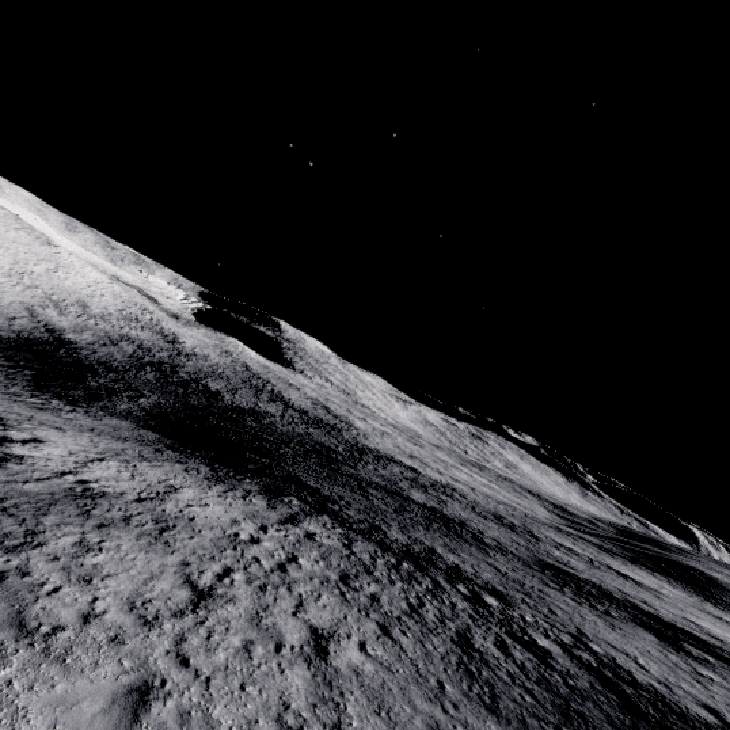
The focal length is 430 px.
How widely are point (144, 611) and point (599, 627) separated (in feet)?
71.2

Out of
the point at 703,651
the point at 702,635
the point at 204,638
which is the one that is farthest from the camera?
the point at 702,635

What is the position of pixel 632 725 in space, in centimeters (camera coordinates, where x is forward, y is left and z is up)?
(1206, -779, -1049)

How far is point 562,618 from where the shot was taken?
67.8 feet

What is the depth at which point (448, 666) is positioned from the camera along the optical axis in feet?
39.2

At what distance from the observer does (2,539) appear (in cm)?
980

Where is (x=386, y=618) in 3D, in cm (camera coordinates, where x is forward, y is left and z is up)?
(1378, -71, -821)

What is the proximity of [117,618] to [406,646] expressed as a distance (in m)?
7.78

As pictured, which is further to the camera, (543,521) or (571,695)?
(543,521)

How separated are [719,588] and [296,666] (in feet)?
260

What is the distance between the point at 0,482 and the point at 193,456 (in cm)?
2035

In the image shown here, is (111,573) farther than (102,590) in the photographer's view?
Yes

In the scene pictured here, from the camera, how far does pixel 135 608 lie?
29.9ft

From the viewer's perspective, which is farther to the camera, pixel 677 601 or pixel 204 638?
pixel 677 601

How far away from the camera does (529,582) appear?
26.1 meters

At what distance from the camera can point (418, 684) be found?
34.3ft

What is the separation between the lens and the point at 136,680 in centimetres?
708

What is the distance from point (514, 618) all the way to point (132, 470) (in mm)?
18983

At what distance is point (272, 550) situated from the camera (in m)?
16.2

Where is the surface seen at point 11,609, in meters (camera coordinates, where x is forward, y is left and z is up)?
(7.62, 6.10, -4.27)

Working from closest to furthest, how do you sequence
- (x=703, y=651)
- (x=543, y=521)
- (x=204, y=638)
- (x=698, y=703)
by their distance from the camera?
(x=204, y=638)
(x=698, y=703)
(x=703, y=651)
(x=543, y=521)

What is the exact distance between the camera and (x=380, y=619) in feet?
44.3

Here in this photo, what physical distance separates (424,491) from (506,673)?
3892cm
